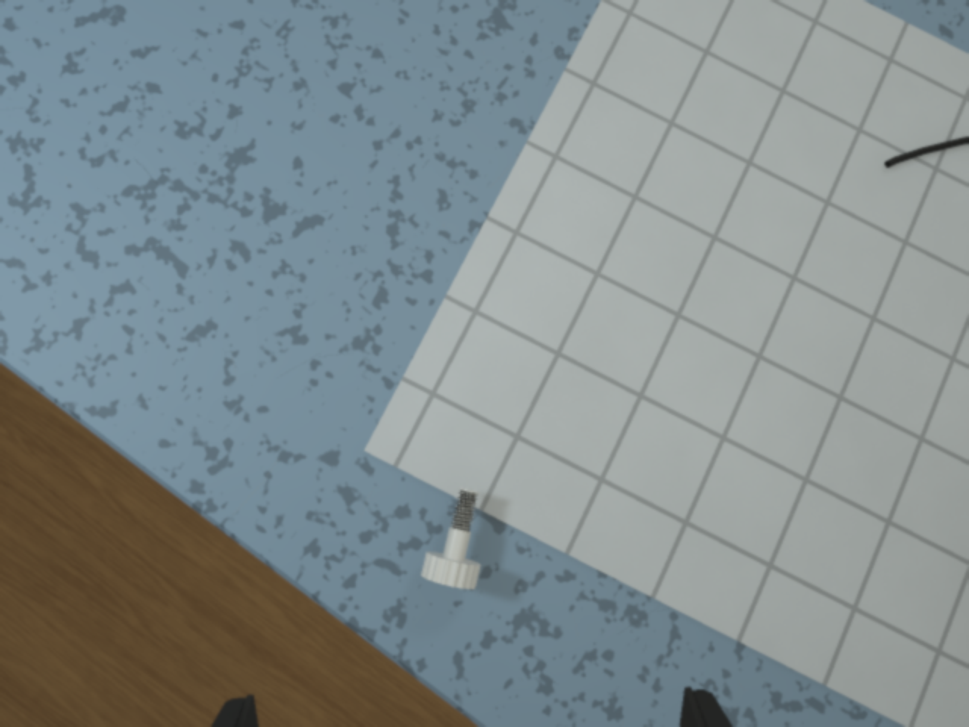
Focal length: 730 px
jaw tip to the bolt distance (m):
0.12
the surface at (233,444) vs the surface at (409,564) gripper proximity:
surface at (409,564)
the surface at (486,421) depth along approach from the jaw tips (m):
0.15
